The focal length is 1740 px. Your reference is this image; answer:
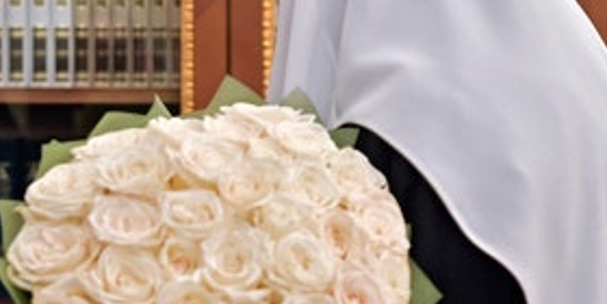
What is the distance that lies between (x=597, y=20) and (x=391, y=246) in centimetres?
234

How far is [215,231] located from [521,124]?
0.32 metres

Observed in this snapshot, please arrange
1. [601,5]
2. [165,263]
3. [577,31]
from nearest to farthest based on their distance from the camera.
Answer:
[165,263] → [577,31] → [601,5]

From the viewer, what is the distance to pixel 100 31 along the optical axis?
3.58 m

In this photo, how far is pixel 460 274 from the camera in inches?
56.3

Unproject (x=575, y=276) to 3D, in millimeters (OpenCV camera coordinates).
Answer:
(225, 104, 1474)

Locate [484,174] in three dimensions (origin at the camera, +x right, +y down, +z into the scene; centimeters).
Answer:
(15, 2, 145)

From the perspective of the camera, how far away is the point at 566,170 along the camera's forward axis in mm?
1472

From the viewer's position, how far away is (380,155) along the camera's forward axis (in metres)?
1.45

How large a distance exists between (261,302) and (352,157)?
18 cm

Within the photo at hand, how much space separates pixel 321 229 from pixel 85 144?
223 mm

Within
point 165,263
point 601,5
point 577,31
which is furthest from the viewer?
point 601,5

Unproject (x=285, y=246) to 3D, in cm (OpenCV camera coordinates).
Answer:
(-1, 7, 126)

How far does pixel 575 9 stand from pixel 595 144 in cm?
15

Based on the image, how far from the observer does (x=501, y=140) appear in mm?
1458

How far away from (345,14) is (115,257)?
0.38 meters

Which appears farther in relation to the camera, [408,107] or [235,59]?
[235,59]

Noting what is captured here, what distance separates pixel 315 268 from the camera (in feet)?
4.13

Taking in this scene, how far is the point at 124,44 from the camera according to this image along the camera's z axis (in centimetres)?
358

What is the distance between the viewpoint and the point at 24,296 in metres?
1.32

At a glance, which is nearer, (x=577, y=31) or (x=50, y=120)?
(x=577, y=31)

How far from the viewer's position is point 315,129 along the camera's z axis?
1375 millimetres
